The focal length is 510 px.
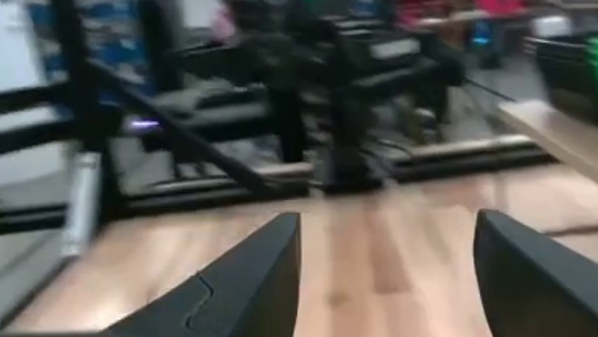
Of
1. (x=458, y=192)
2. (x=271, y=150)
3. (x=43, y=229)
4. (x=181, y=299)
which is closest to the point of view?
(x=181, y=299)

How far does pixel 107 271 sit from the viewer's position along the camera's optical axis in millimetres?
630

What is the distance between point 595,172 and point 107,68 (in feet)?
2.137

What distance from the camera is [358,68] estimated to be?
711 mm

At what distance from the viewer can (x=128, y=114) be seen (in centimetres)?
80.2

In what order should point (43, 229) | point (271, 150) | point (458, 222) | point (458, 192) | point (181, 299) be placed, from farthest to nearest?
point (271, 150) → point (43, 229) → point (458, 192) → point (458, 222) → point (181, 299)

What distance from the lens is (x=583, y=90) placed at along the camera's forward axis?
14.88 inches

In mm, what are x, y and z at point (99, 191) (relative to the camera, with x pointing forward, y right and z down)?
(786, -295, 33)

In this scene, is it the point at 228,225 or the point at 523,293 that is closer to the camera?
the point at 523,293

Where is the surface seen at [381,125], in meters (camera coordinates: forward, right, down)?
(0.763, 0.126, -0.066)

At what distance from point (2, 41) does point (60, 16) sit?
11.918 feet

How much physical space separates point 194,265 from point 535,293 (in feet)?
1.848

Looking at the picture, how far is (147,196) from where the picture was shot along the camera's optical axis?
82.8 cm

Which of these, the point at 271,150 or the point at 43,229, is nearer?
the point at 43,229

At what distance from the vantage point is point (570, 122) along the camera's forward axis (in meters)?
0.405

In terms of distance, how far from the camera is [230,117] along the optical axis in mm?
1187

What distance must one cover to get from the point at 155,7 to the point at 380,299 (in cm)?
162.3

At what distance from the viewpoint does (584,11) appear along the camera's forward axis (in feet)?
12.695

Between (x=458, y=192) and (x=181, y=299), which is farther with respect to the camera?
(x=458, y=192)

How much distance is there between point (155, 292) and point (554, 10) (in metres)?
4.268

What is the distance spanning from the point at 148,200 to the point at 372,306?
46.6cm

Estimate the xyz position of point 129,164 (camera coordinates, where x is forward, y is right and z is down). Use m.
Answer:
(0.875, -0.280, -0.008)

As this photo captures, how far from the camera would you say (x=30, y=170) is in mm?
3344
